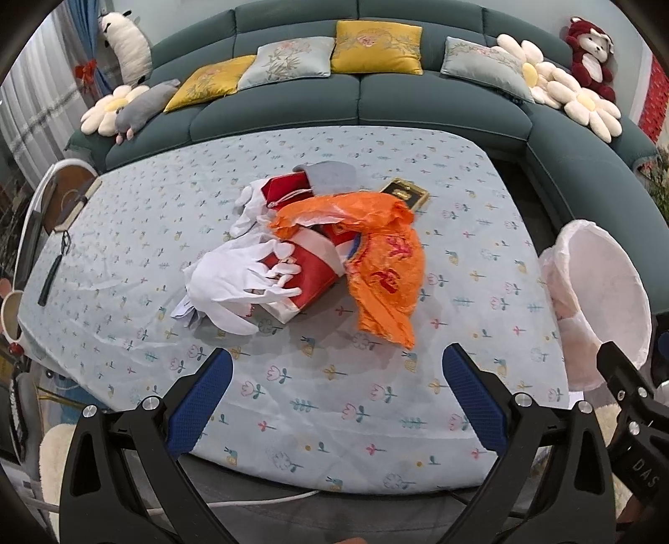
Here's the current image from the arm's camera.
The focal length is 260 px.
Operator: Give an estimate of the distance between the teal sofa located at 356,96 and the table located at 167,218. In metres, please. Number only.
Robot: 0.755
Operator: Could you check which is nearer to the camera, the table located at 167,218 or the orange plastic bag located at 385,268?
Robot: orange plastic bag
Operator: Which one is farther, camera-wise: pixel 326,149 or the grey scrap located at 330,176?
Robot: pixel 326,149
Operator: What depth does the camera see the teal sofa located at 356,96 at in metres? Number only.
Robot: 0.765
Operator: Camera-to-pixel 224,468 range in metres? Number only.
Robot: 0.178
Operator: Does the camera see pixel 543,265 at a greater distance than pixel 466,347? Write 1 for yes and 0 for no.
Robot: 1
Operator: what depth is pixel 486,350 at
In metres, please. Number only.
Robot: 0.215
Operator: Relative to the camera, is pixel 175,250 farther off than pixel 428,416? Write 1 for yes and 0 for no.
Robot: 1
